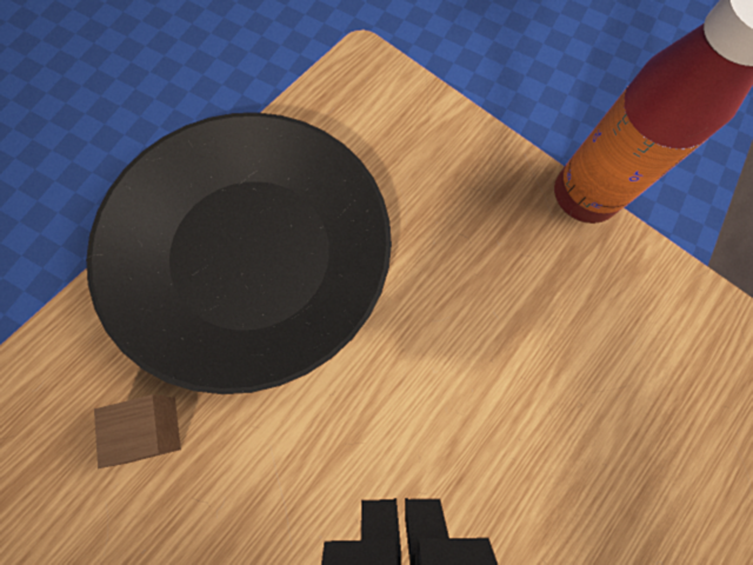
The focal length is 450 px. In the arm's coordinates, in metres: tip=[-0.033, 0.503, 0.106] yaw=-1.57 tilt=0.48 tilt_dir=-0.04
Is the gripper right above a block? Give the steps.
Block: pixel (135, 430)
Going straight down, the gripper lands at: (389, 482)
Error right in the picture: about -0.124 m
Error up in the picture: about 0.029 m
Picture right, in the arm's axes = (cos(yaw), sin(yaw)) = (cos(-1.57), sin(-1.57)) = (0.001, -1.000)
Picture up, in the arm's axes = (-sin(yaw), cos(yaw)) = (1.000, 0.001)
Move = error right * picture right + error up * picture up = -0.124 * (0.001, -1.000) + 0.029 * (1.000, 0.001) = (0.029, 0.124) m
Target = tip + move = (-0.033, 0.503) + (0.029, 0.124) = (-0.004, 0.627) m
Length of the move = sqrt(0.029^2 + 0.124^2) = 0.127 m
Lined up (within 0.02 m)? 0.127 >= 0.02, so no
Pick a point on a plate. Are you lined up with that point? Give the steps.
Plate: pixel (239, 253)
Going straight down, the gripper lands at: (389, 482)
Error right in the picture: about -0.087 m
Error up in the picture: about 0.129 m
Picture right, in the arm's axes = (cos(yaw), sin(yaw)) = (cos(-1.57), sin(-1.57)) = (0.001, -1.000)
Picture up, in the arm's axes = (-sin(yaw), cos(yaw)) = (1.000, 0.001)
Move = error right * picture right + error up * picture up = -0.087 * (0.001, -1.000) + 0.129 * (1.000, 0.001) = (0.129, 0.087) m
Target = tip + move = (-0.033, 0.503) + (0.129, 0.087) = (0.096, 0.590) m
Length of the move = sqrt(0.129^2 + 0.087^2) = 0.156 m
Lined up (within 0.02 m)? 0.156 >= 0.02, so no
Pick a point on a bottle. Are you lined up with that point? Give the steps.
Bottle: pixel (662, 115)
Going straight down, the gripper lands at: (389, 482)
Error right in the picture: about 0.118 m
Error up in the picture: about 0.156 m
Picture right, in the arm's axes = (cos(yaw), sin(yaw)) = (cos(-1.57), sin(-1.57)) = (0.001, -1.000)
Picture up, in the arm's axes = (-sin(yaw), cos(yaw)) = (1.000, 0.001)
Move = error right * picture right + error up * picture up = 0.118 * (0.001, -1.000) + 0.156 * (1.000, 0.001) = (0.156, -0.118) m
Target = tip + move = (-0.033, 0.503) + (0.156, -0.118) = (0.123, 0.385) m
Length of the move = sqrt(0.156^2 + (-0.118)^2) = 0.196 m
Lined up (within 0.02 m)? 0.196 >= 0.02, so no
